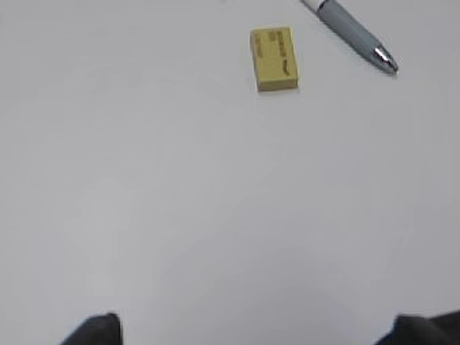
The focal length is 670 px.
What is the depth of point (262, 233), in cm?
33.0
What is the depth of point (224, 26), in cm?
37.2
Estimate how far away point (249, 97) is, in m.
0.36
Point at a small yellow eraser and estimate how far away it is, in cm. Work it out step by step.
Location: (273, 52)
Endpoints: (270, 27), (279, 89)
Size in the image = √((279 - 270)² + (89 - 27)²) = 63 px
True size ≈ 3.5 cm
Distance = focal length × true size / size in the image = 670 × 3.5 / 63 = 37.2 cm
